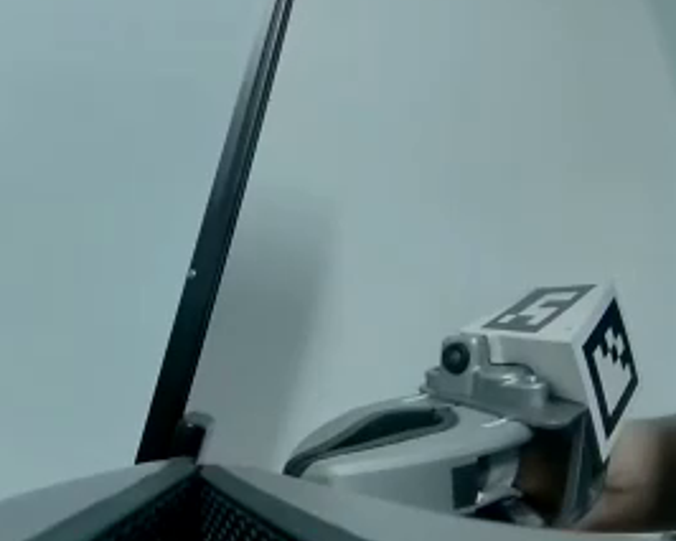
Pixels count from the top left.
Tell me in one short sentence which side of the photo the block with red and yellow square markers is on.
The block with square markers is on the right side, but its markers are black and white, not red and yellow.

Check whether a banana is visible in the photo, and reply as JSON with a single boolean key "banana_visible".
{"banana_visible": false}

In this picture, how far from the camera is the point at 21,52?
approximately 29.1 cm

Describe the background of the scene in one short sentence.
The background is a plain, pale bluish-grey surface.

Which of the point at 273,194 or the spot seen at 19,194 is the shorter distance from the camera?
the spot seen at 19,194

